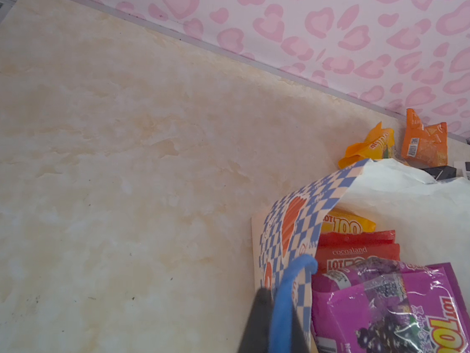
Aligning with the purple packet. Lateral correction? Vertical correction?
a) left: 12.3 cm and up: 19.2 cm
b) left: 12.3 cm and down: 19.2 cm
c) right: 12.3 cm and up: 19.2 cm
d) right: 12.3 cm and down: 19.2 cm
d
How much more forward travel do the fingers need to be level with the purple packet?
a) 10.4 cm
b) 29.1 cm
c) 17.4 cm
a
